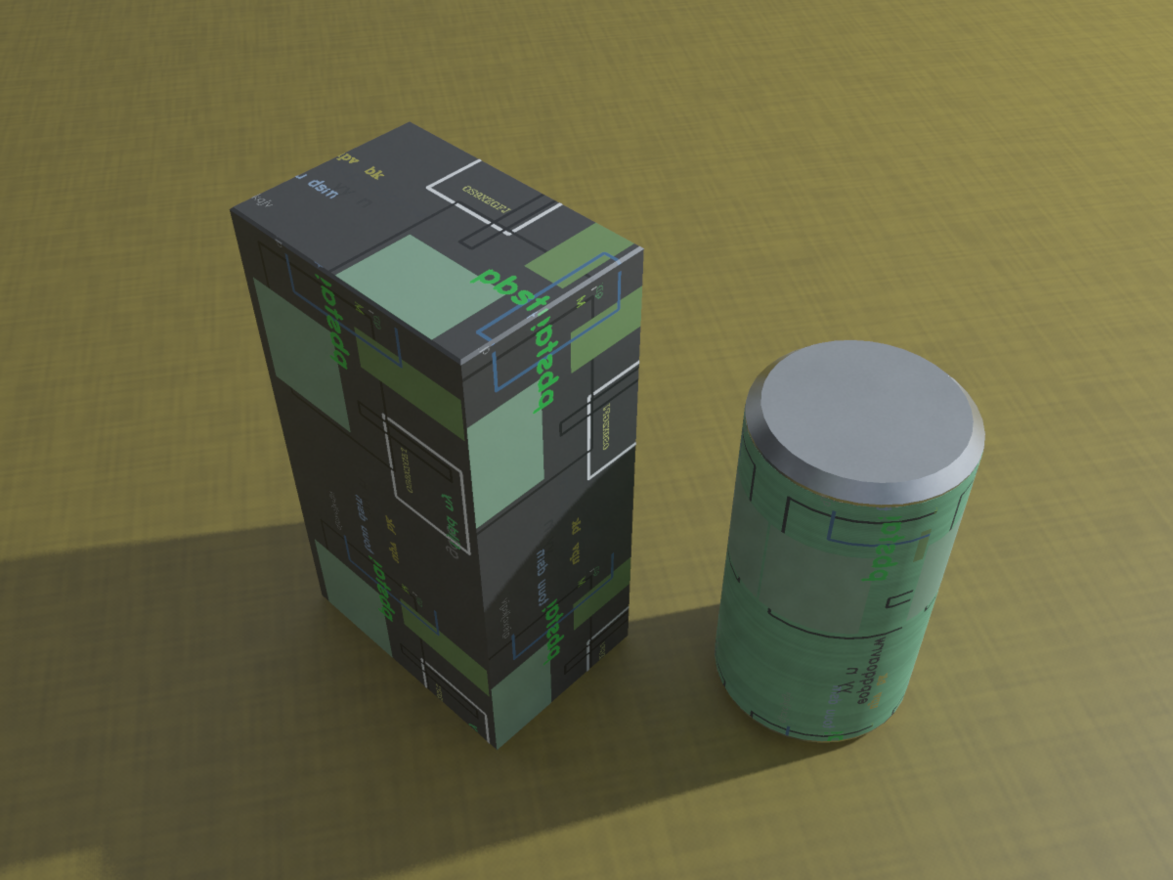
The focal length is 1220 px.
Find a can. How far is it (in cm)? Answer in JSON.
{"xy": [841, 534], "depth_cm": 32.6}
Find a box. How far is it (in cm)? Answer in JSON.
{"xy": [455, 414], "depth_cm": 29.6}
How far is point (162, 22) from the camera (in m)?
0.773
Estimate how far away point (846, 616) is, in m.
0.349
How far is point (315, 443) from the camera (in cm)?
37.1
